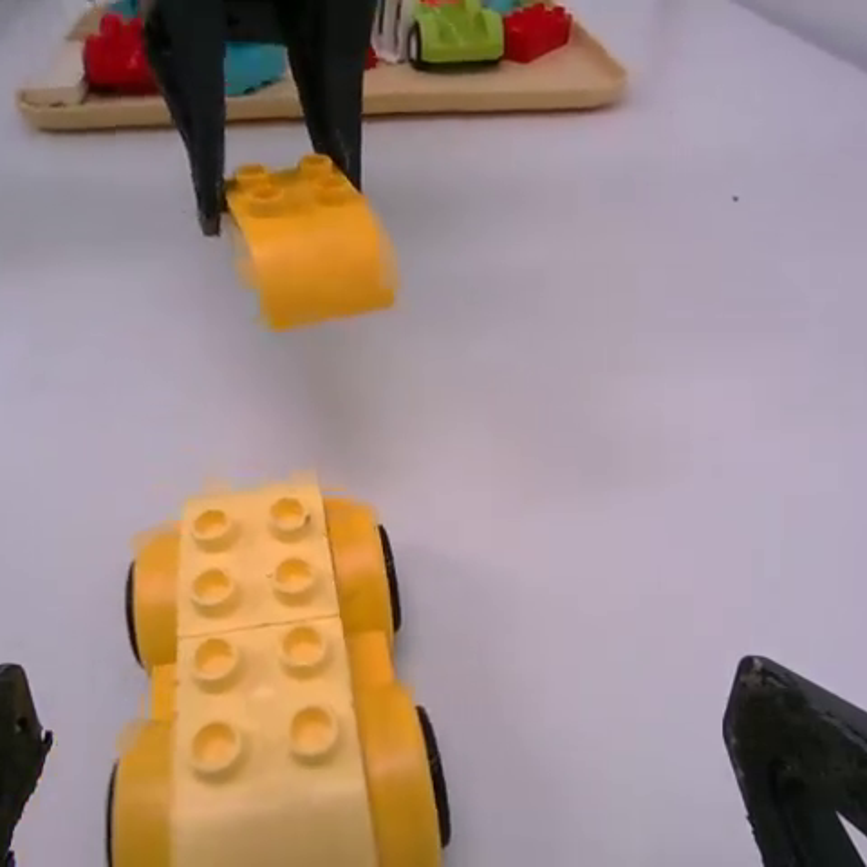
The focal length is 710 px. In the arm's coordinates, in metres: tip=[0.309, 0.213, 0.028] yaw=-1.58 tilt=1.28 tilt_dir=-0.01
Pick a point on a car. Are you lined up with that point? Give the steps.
Car: at (273, 687)
Spot straight below the gripper: (383, 802)
Error right in the image ≈ -0.019 m
Error up in the image ≈ 0.018 m
Image right, in the arm's axes = (cos(yaw), sin(yaw)) = (cos(-1.58), sin(-1.58)) = (-0.009, -1.000)
Image up, in the arm's axes = (-sin(yaw), cos(yaw)) = (1.000, -0.009)
Move = error right × image right + error up × image up = -0.019 × (-0.009, -1.000) + 0.018 × (1.000, -0.009) = (0.018, 0.019) m
Target = tip + move = (0.309, 0.213) + (0.018, 0.019) = (0.327, 0.232) m
Distance to move = √(0.018² + 0.019²) = 0.026 m
Lined up (within 0.02 m)? 0.026 ≥ 0.02, so no
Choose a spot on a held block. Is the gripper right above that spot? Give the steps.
Held block: at (313, 253)
Spot straight below the gripper: (383, 802)
Error right in the image ≈ -0.016 m
Error up in the image ≈ 0.105 m
Image right, in the arm's axes = (cos(yaw), sin(yaw)) = (cos(-1.58), sin(-1.58)) = (-0.009, -1.000)
Image up, in the arm's axes = (-sin(yaw), cos(yaw)) = (1.000, -0.009)
Move = error right × image right + error up × image up = -0.016 × (-0.009, -1.000) + 0.105 × (1.000, -0.009) = (0.105, 0.015) m
Target = tip + move = (0.309, 0.213) + (0.105, 0.015) = (0.414, 0.228) m
Distance to move = √(0.105² + 0.015²) = 0.106 m
Lined up (within 0.02 m)? 0.106 ≥ 0.02, so no
